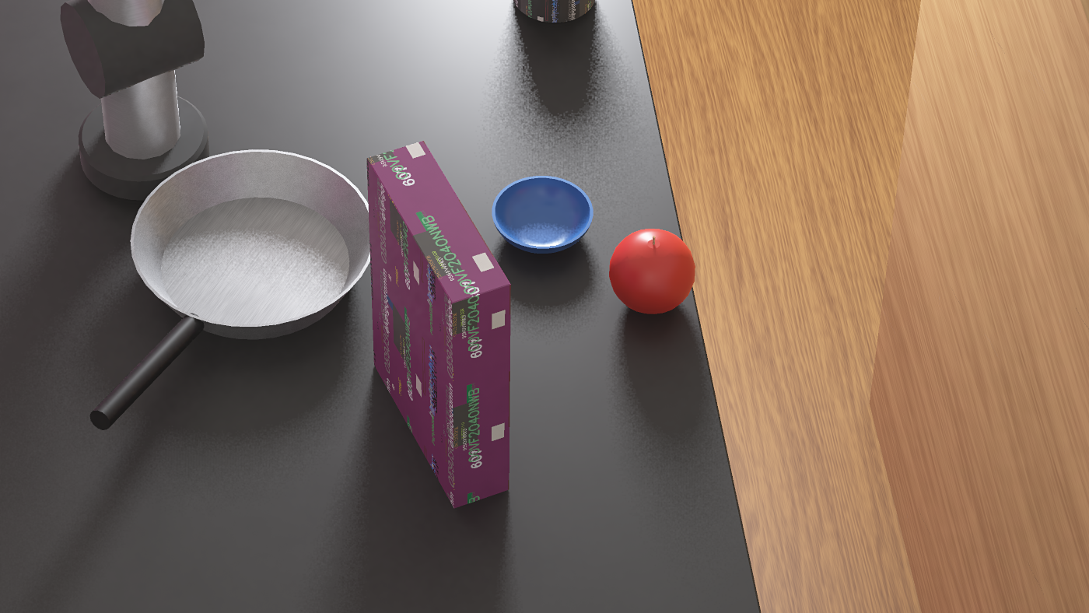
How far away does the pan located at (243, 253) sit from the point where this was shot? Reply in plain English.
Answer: The camera is separated from the pan located at (243, 253) by 3.38 m.
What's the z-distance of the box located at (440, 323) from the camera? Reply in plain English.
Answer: From where the picture was taken, the box located at (440, 323) is about 3.01 m away.
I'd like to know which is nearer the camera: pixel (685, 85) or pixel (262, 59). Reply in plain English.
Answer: For pixel (685, 85) versus pixel (262, 59), closer to the camera is pixel (262, 59).
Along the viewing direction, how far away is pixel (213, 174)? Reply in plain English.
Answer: The depth of pixel (213, 174) is 3.41 m.
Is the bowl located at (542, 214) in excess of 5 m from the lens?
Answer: no
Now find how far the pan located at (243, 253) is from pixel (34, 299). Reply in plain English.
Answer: A string stretched from pixel (34, 299) to the pan located at (243, 253) would measure 0.21 m.
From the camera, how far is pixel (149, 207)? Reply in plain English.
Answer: The camera sees pixel (149, 207) at a depth of 3.37 m.
